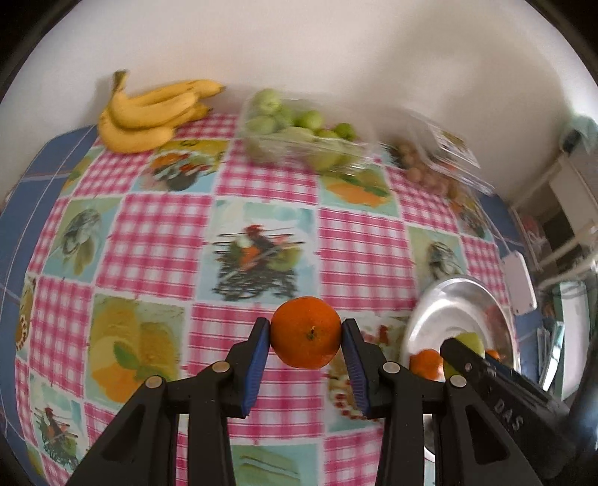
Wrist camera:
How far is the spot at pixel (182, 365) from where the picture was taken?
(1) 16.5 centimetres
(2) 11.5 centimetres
(1) 16.5 centimetres
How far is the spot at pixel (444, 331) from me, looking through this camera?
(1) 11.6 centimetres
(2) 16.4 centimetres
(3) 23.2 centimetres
(3) 23.2 centimetres
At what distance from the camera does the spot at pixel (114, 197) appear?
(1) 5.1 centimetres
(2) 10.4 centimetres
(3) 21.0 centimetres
(3) 21.0 centimetres
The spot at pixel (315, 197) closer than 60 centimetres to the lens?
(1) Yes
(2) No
(1) Yes
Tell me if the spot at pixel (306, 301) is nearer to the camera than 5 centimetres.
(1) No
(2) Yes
(1) No
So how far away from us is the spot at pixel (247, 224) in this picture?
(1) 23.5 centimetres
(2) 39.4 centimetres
(1) 23.5 centimetres
